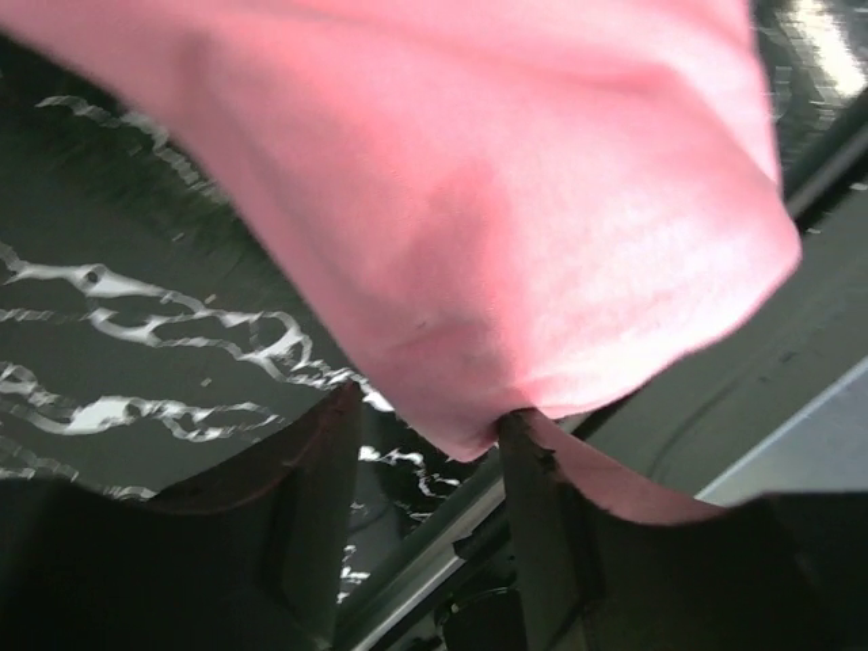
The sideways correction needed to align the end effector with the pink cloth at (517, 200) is 2.0 centimetres right.
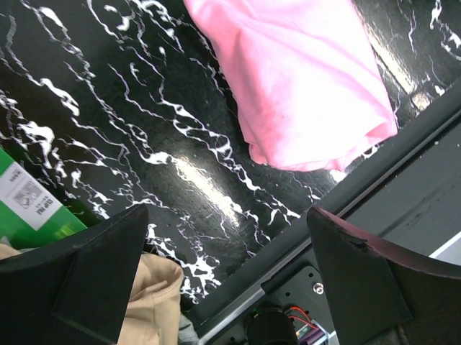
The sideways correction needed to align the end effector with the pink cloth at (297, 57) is 6.0 centimetres right.
